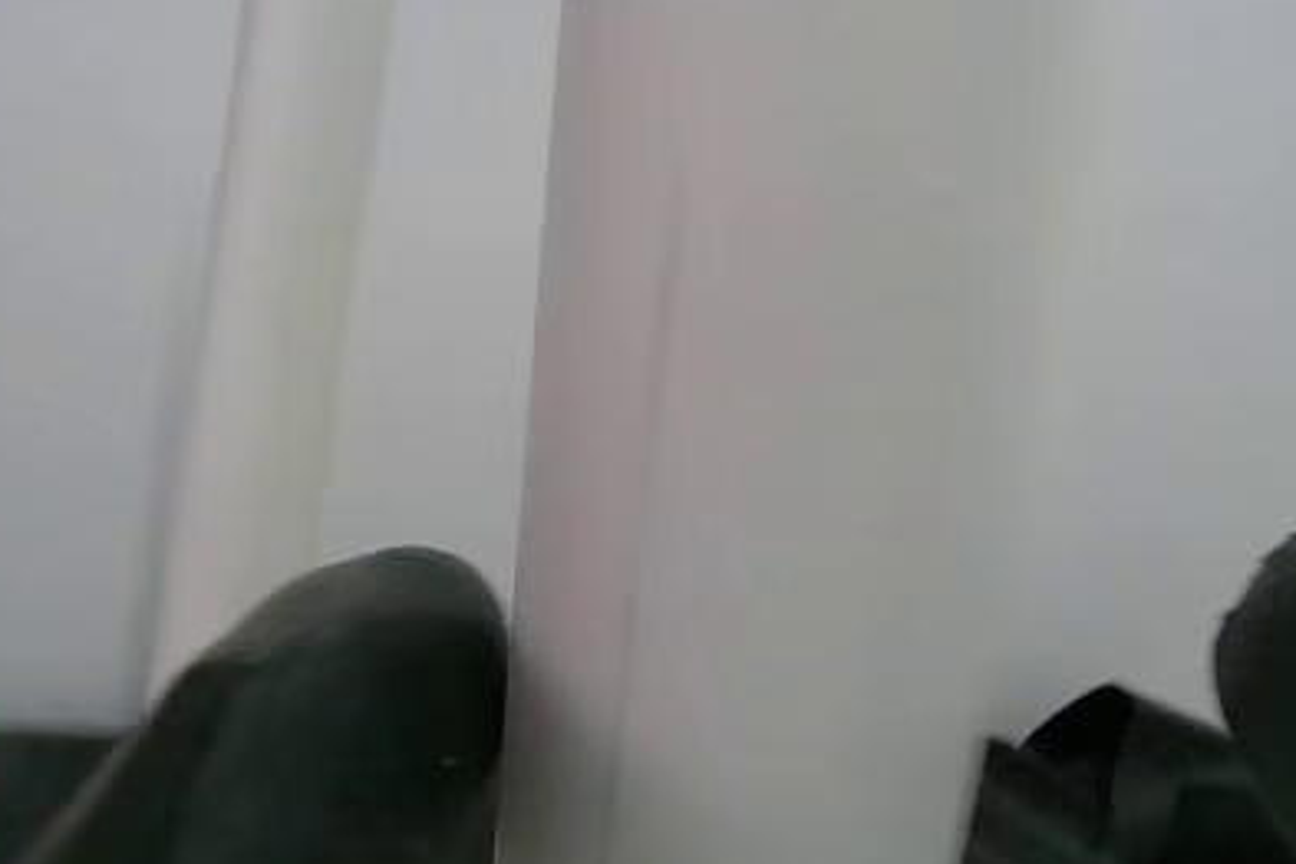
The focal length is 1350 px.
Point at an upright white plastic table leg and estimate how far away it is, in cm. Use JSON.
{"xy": [779, 539], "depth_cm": 8.2}
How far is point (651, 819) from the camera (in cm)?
8.6
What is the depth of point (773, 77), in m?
0.08
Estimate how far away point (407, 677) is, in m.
0.08
